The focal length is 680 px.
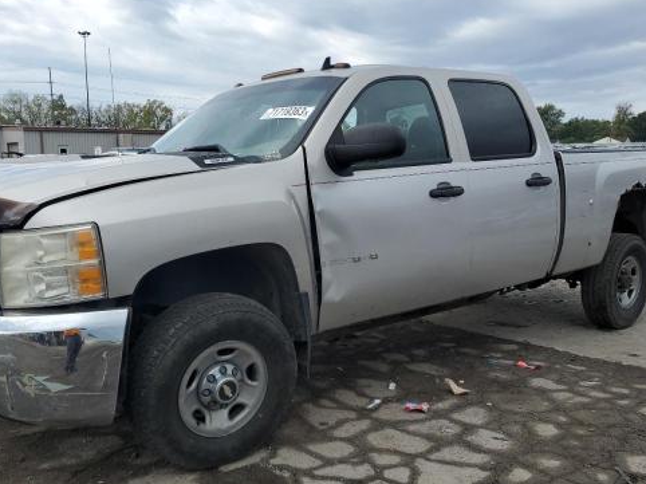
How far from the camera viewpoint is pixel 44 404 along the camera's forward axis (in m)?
2.72

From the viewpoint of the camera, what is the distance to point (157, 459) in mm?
3268

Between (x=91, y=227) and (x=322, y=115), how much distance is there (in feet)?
4.74

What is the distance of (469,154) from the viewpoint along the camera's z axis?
13.9 feet

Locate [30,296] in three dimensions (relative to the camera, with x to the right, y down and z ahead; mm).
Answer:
(-1166, 219, 2683)

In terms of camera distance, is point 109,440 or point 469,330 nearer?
point 109,440

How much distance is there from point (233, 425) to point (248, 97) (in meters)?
2.10

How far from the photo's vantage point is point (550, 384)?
434 centimetres

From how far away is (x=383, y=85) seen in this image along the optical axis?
3.99 m

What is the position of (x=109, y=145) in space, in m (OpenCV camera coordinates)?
(-16.08, -7.25, 51.06)

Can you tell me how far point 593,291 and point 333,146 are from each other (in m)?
3.07

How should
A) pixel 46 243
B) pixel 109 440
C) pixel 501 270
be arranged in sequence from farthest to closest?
pixel 501 270 → pixel 109 440 → pixel 46 243

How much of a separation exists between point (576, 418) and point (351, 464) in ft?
4.55

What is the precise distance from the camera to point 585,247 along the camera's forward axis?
16.8 ft

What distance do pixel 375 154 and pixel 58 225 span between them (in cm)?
153

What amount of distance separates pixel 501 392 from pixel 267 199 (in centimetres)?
203

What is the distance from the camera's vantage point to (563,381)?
4.39 m

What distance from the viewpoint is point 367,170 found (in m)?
3.65

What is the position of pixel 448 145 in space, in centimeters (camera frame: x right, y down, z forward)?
(76, -59, 415)

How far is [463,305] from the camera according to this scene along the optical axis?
14.7 ft

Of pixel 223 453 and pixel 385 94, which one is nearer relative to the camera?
pixel 223 453

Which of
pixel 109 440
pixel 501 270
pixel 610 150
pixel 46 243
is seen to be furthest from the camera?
pixel 610 150
